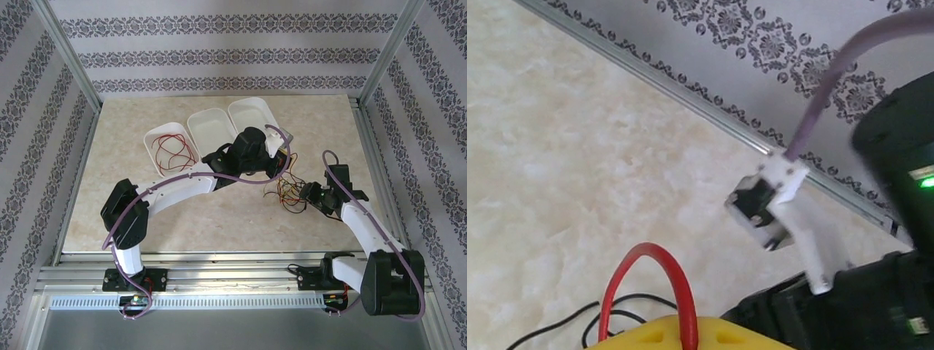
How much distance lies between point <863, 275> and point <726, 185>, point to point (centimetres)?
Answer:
25.5
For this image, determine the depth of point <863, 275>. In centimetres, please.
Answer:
21.1
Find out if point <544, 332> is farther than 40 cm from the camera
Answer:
nope
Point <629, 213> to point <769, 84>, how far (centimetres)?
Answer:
26.3
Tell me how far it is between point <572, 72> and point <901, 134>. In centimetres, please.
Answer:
40.9
